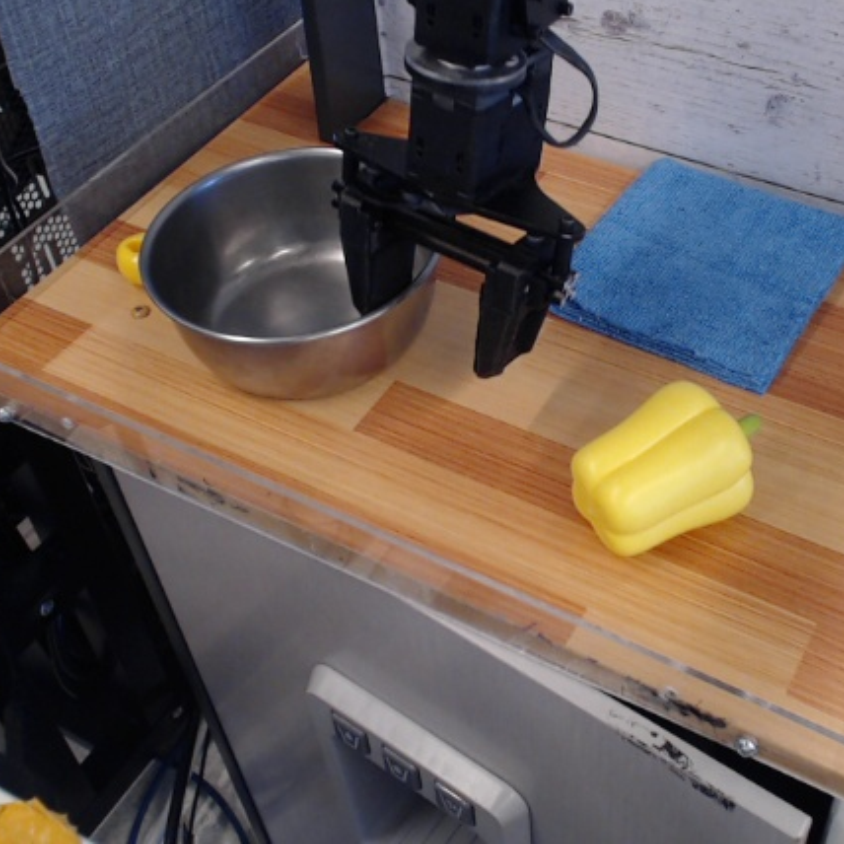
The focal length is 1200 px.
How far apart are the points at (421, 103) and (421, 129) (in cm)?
0.9
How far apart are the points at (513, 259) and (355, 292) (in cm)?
7.5
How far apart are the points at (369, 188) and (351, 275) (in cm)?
3.4
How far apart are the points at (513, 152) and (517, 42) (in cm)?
3.9
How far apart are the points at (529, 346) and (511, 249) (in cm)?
4.2
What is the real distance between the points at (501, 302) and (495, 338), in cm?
1.5
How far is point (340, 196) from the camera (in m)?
0.428
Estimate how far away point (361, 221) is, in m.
0.427
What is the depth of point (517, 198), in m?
0.408
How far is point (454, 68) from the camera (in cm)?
37.6
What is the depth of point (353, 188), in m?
0.430
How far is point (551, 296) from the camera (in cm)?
40.6
